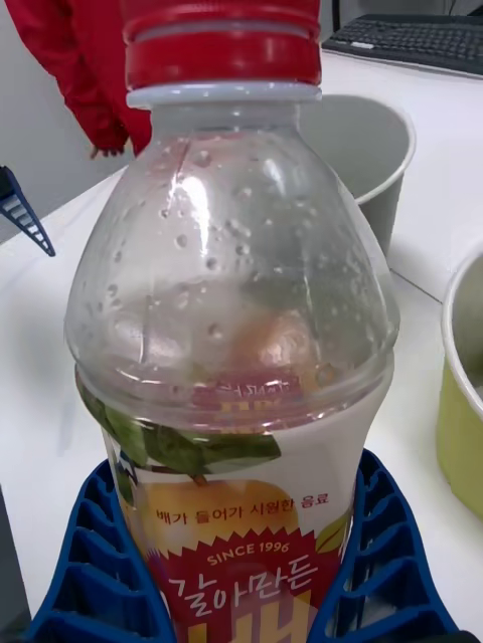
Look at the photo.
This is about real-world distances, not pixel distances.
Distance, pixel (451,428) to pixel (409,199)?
16.9 inches
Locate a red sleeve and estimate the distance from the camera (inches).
(70,70), 34.3 inches
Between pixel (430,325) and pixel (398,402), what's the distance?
4.5 inches
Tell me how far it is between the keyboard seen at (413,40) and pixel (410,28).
2.5 inches
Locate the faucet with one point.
There isn't a faucet in this view.
